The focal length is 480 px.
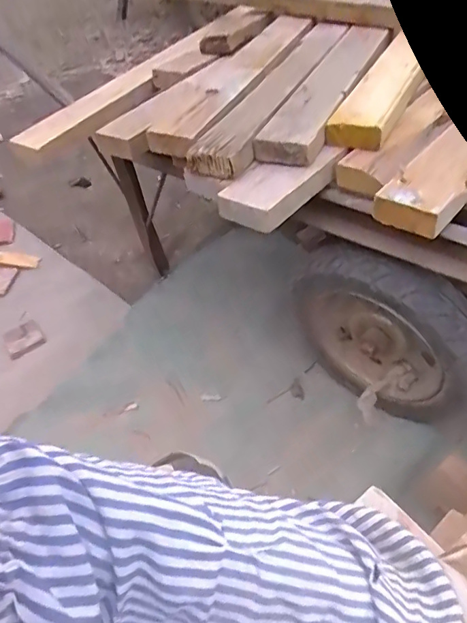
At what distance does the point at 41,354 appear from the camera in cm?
118.8

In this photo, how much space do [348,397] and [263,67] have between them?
0.660 metres

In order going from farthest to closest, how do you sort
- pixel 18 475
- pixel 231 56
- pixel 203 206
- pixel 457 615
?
pixel 203 206
pixel 231 56
pixel 457 615
pixel 18 475

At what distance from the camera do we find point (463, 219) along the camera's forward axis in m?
0.628

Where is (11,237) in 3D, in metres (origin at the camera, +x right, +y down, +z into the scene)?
(-0.700, -0.233, 1.512)

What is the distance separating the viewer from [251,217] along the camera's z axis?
656 mm

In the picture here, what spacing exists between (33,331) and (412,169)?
95.1cm

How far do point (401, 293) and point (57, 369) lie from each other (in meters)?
0.867

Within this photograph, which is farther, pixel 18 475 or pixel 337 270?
pixel 337 270

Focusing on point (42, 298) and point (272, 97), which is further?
point (42, 298)

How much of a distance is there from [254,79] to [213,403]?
0.645 meters

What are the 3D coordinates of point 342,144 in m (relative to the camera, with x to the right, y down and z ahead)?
(0.158, -0.243, 0.699)

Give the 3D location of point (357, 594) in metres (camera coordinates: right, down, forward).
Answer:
(0.072, 0.164, 0.280)

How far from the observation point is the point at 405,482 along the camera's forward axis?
0.898 meters

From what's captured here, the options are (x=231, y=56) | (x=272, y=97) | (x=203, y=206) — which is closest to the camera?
(x=272, y=97)

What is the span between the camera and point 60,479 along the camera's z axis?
21.2 cm

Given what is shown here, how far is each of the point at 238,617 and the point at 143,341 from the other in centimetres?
102.6

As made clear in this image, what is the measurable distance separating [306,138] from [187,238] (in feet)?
2.751

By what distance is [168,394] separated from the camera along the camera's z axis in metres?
1.052

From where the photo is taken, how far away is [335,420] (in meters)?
0.979

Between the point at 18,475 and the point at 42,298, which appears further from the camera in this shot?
the point at 42,298

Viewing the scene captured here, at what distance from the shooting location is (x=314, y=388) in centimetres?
103.6

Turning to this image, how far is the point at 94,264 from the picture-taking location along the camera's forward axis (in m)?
1.404
